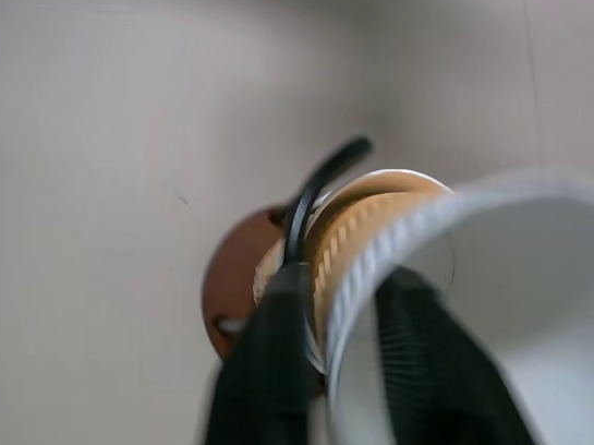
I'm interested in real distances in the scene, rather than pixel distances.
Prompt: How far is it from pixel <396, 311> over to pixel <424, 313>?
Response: Roughly 0.5 centimetres

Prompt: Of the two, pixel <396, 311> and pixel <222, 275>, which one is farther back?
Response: Pixel <222, 275>

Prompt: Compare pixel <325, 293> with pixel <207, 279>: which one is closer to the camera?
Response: Pixel <325, 293>

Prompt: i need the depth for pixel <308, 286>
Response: Roughly 7.9 centimetres

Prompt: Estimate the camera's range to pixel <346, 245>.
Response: Roughly 9.0 centimetres

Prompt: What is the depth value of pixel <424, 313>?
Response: Roughly 7.1 centimetres

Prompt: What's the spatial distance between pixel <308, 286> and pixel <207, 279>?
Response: Roughly 15.6 centimetres

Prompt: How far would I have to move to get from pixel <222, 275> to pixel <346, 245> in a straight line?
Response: Roughly 14.8 centimetres

